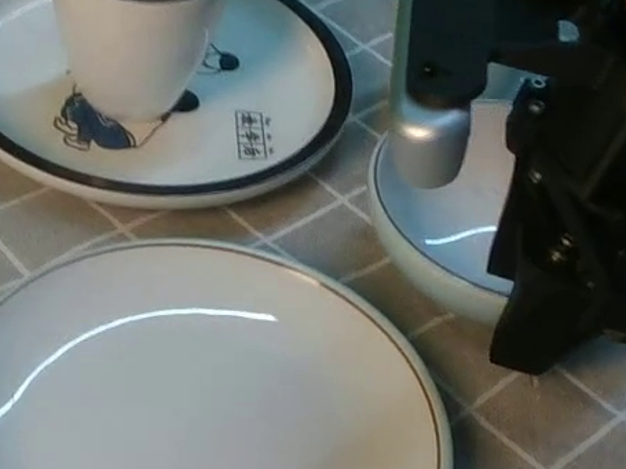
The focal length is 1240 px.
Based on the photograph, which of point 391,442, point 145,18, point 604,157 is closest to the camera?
point 604,157

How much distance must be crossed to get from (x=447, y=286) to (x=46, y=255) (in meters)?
0.163

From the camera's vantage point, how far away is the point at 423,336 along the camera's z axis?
1.667 ft

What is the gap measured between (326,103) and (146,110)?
3.29 inches

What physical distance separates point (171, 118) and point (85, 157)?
0.050 meters

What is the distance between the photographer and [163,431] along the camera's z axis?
17.36 inches

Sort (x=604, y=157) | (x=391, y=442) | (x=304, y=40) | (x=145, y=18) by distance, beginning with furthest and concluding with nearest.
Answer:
(x=304, y=40) → (x=145, y=18) → (x=391, y=442) → (x=604, y=157)

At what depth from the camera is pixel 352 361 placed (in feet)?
1.560

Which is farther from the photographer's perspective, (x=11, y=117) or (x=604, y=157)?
(x=11, y=117)

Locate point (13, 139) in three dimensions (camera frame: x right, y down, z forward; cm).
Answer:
(-13.0, -4.1, 54.0)

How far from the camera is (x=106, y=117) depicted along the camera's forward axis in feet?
1.857

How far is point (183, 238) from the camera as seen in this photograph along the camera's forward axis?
0.497 metres

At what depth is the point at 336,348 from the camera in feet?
1.573

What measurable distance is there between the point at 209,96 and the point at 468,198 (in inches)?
5.28

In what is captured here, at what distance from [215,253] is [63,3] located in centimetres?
12.4

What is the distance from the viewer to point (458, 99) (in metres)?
0.375

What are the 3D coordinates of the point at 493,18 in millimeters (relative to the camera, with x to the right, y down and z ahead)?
(56, -67, 399)

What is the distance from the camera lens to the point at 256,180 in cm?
53.3

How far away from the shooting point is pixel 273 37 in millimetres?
629

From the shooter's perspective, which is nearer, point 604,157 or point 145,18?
point 604,157

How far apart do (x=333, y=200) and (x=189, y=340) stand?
0.393 feet

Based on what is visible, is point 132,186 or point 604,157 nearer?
point 604,157

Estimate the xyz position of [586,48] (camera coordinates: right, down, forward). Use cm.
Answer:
(8.5, -5.8, 40.3)
